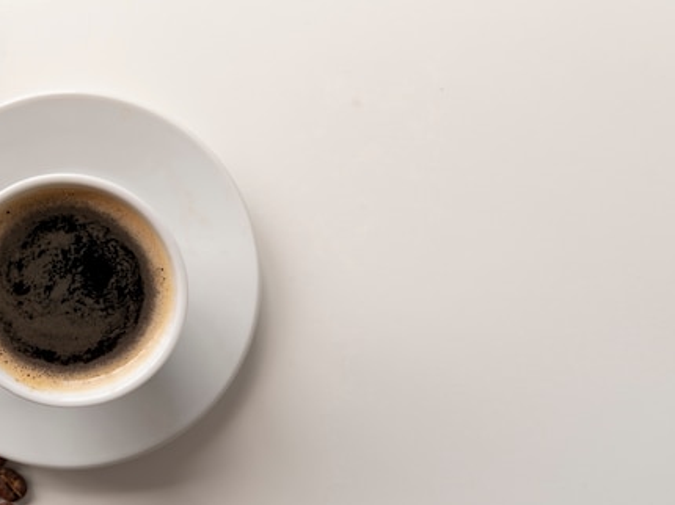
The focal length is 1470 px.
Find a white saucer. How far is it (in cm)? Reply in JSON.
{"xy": [120, 163], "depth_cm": 46.3}
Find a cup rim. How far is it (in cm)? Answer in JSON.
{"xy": [107, 386], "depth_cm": 43.7}
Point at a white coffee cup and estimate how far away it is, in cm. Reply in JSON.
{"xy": [58, 290], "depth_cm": 44.4}
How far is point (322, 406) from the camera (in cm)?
51.2
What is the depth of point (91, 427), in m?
0.474
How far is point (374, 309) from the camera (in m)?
0.510
